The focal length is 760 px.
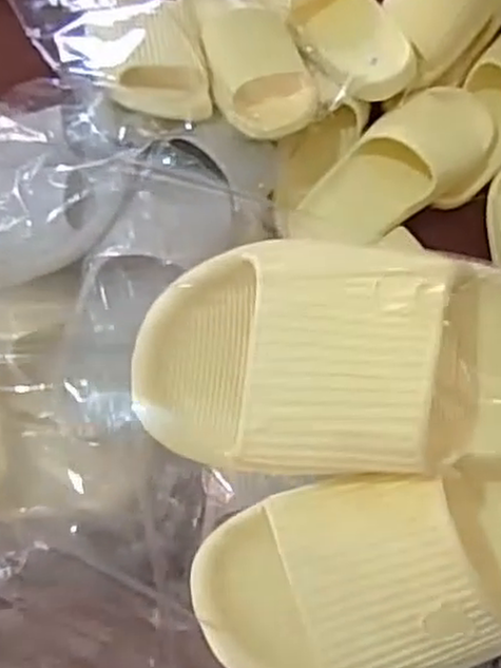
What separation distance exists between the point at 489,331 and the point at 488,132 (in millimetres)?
575

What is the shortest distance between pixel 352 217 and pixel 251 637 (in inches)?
23.32

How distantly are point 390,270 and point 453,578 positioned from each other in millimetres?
136

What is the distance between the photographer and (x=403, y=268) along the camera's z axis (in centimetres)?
33.8

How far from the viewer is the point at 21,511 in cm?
74.5

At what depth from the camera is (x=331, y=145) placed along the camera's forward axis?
887mm

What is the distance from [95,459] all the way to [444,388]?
46.4cm

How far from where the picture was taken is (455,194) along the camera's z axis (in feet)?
2.846

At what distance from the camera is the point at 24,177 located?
752 millimetres

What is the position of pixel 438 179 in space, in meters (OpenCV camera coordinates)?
(0.203, -0.161, 0.830)

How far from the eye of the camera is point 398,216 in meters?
0.849

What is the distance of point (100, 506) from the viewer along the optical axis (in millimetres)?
742

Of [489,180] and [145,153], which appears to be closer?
[145,153]

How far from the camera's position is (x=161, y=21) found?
0.838 m

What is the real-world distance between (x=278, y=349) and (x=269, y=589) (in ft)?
0.369

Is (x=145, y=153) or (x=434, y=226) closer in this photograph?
(x=145, y=153)

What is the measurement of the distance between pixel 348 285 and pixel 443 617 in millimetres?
150

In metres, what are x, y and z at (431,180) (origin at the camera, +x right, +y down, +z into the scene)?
(0.195, -0.158, 0.825)

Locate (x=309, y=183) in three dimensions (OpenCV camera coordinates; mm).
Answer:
(71, -166, 893)

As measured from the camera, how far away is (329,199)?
86.2 cm
